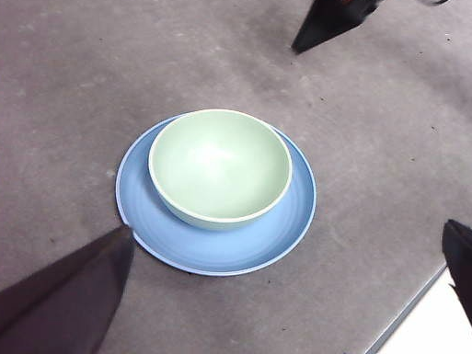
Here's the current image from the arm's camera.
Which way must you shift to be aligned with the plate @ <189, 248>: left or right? left
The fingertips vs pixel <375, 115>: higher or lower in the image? lower
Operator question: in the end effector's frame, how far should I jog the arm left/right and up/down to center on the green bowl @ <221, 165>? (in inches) 3.1 in to the left, 5.0 in down
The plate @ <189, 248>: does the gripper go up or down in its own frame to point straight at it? down
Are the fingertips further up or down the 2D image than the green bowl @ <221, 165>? down
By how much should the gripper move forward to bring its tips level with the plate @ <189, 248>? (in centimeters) 22.7 cm
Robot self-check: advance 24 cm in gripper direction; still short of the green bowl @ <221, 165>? yes
